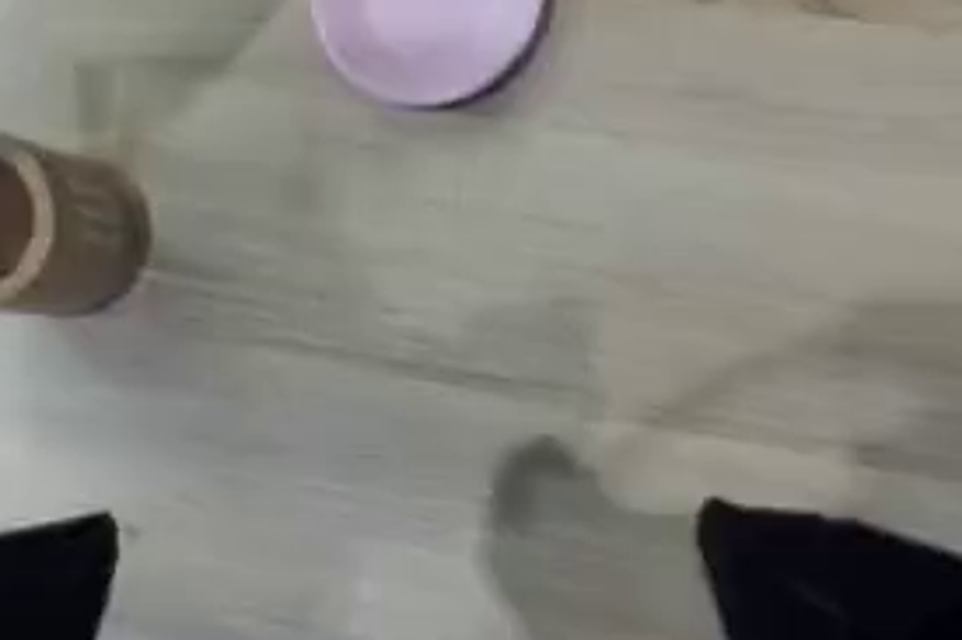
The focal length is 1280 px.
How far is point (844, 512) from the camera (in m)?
0.406
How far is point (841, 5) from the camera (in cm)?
40.1
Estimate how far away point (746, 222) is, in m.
0.410
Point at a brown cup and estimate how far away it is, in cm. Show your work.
Pixel: (12, 204)
Endpoints: (17, 307), (34, 144)
Apparent size = sqrt((34 - 17)**2 + (307 - 144)**2) = 164 px
Actual size ~ 5.3 cm
Distance from the camera = focal length * actual size / apparent size = 1280 * 5.3 / 164 = 41.4 cm
